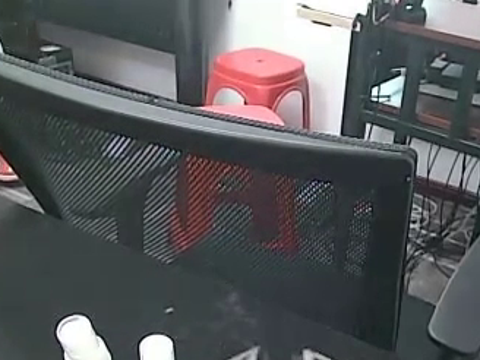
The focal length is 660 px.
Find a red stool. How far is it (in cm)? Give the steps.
Location: (261, 75)
Edge pixels: (211, 70), (309, 94)
Apparent size = sqrt((309 - 211)^2 + (94 - 70)^2) = 101 px
Actual size: about 29.3 cm
Distance = focal length * actual size / apparent size = 660 * 29.3 / 101 = 191.5 cm
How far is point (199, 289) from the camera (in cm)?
58.9
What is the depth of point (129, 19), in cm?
208.1
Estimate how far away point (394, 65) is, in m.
1.211
